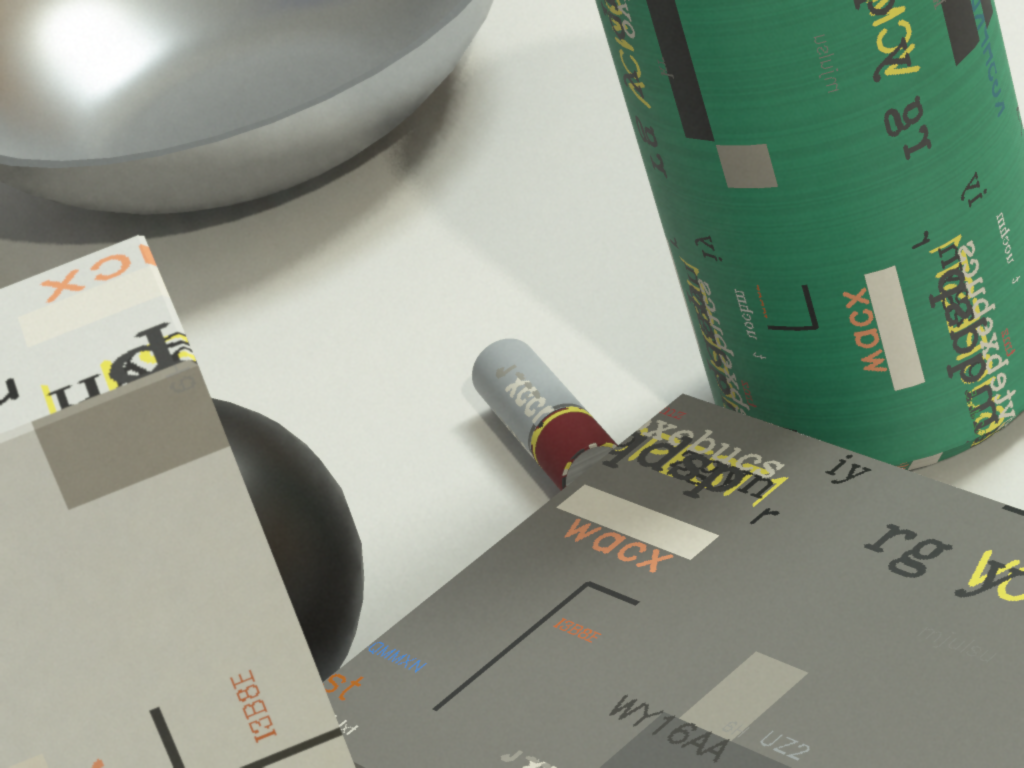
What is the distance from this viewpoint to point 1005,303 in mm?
653

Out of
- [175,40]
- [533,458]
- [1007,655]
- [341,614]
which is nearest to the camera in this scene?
[1007,655]

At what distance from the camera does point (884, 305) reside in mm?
642

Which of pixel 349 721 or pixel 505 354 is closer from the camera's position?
pixel 349 721

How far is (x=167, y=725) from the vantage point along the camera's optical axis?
1.511 ft

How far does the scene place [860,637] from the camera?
22.90 inches

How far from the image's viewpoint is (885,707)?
56.5cm

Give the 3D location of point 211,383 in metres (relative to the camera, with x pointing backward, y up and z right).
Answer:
(-0.766, 0.000, -0.065)

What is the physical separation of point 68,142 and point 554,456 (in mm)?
227

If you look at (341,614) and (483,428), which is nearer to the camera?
(341,614)

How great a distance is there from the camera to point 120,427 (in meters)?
0.438

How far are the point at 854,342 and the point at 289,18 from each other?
0.287m

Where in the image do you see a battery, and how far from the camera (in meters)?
[539,410], 0.695 meters

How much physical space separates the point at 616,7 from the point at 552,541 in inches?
3.77

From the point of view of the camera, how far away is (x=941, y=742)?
55.4 centimetres

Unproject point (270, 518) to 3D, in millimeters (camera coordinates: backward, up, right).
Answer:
(-619, -24, -42)

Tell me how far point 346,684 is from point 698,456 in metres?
0.079

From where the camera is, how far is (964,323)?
2.127ft
